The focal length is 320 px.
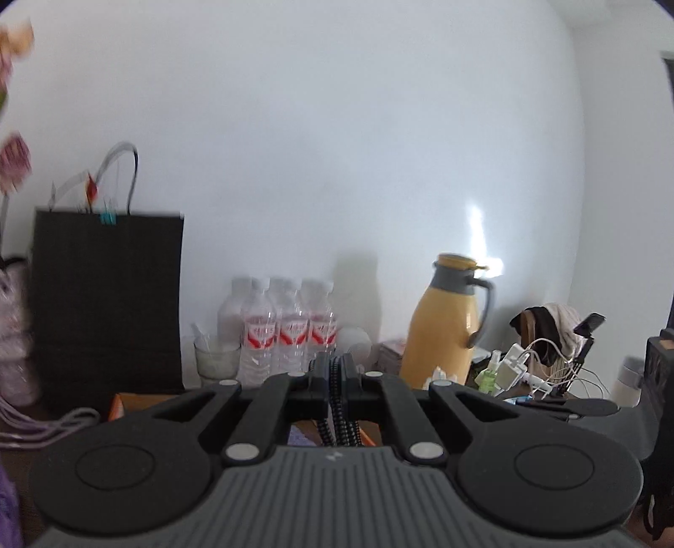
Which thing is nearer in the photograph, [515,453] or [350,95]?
[515,453]

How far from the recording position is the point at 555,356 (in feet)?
2.74

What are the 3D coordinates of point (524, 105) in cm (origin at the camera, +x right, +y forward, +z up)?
(65.8, 82.5, 61.9)

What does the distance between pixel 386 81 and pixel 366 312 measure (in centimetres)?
52.6

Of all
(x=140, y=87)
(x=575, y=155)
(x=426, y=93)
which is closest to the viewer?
(x=140, y=87)

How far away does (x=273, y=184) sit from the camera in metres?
0.54

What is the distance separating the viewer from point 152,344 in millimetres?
393

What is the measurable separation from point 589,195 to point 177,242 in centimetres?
169.7

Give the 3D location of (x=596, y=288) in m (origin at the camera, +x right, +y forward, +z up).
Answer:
(1.256, 1.136, -0.032)

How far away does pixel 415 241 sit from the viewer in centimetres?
72.0

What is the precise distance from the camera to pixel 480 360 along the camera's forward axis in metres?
0.82

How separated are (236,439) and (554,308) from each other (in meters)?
1.18

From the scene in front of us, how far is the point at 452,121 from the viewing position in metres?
0.69

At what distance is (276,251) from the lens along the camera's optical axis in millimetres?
573

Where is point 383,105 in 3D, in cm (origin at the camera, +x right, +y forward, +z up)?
(10.1, 60.0, 38.4)

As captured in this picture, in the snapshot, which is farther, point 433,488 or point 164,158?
point 164,158

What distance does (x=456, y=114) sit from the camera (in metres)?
0.69

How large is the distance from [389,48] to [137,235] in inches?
25.64

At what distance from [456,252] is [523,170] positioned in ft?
1.43

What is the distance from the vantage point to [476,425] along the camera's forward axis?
67mm

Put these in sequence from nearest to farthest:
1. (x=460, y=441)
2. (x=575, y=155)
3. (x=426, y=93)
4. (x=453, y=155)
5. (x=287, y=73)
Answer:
1. (x=460, y=441)
2. (x=287, y=73)
3. (x=426, y=93)
4. (x=453, y=155)
5. (x=575, y=155)

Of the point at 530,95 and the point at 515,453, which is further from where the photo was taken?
the point at 530,95

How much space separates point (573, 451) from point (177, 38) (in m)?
0.67
